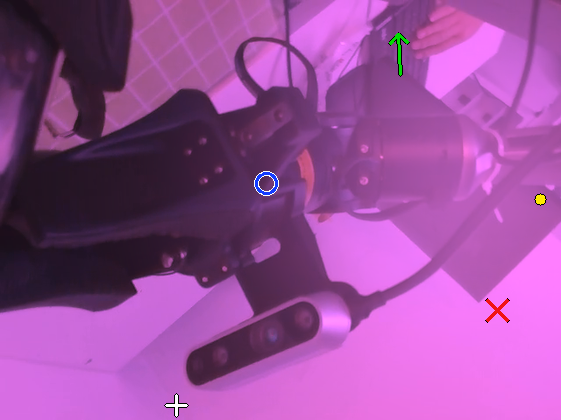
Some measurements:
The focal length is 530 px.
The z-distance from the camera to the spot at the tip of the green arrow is 0.86 meters.
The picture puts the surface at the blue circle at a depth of 0.21 meters.
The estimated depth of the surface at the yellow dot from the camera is 1.04 meters.
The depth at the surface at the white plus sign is 1.12 meters.
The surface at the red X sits 1.10 meters from the camera.
